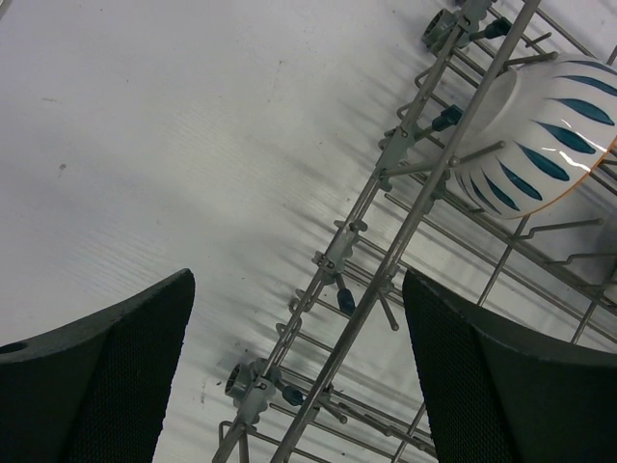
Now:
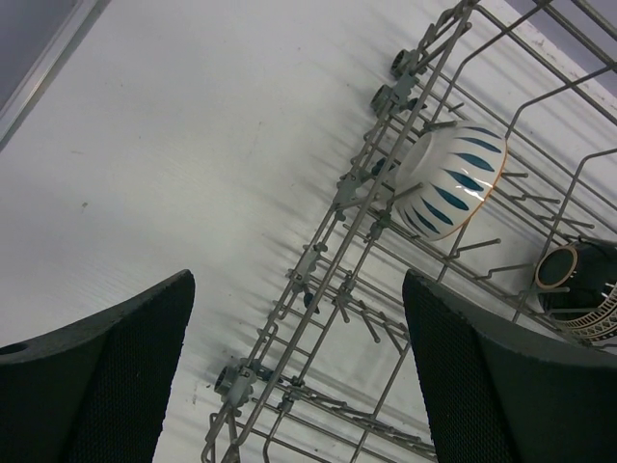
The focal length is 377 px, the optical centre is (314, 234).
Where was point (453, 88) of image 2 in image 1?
[535, 13]
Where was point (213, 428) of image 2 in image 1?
[222, 449]
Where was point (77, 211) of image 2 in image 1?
[54, 175]
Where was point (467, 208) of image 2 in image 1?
[566, 178]
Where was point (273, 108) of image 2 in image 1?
[297, 42]
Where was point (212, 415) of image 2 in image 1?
[223, 423]
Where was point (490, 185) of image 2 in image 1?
[605, 146]
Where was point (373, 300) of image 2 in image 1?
hidden
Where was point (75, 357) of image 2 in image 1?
on the gripper
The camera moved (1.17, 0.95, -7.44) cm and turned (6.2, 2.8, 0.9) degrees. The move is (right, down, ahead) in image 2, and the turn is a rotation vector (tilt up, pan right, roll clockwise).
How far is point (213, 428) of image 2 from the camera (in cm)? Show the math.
In image 1: (222, 449)
Lens distortion: small
Corrected for the turn = (222, 449) rotated by (-6.2, -2.8, -0.9) degrees = (199, 512)
Parallax in y = 512 − 428 = 84 px
Pixels from centre = 512 − 234 = 278 px
Depth = (focal length × move down − pixels from centre × move ahead) / parallax = (377 × 0.95 − 278 × (-7.44)) / 84 = (358.15 − (-2068.32)) / 84 = 2426.47 / 84 = 28.9 cm
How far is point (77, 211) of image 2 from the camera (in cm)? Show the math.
In image 1: (54, 175)
Lens distortion: small
Corrected for the turn = (54, 175) rotated by (-6.2, -2.8, -0.9) degrees = (28, 219)
Parallax in x = 28 − 77 = -49 px
Pixels from centre = 28 − 314 = -286 px
Depth = (focal length × move right − pixels from centre × move ahead) / parallax = (377 × 1.17 − (-286) × (-7.44)) / (-49) = (441.09 − 2127.84) / (-49) = -1686.75 / (-49) = 34.4 cm
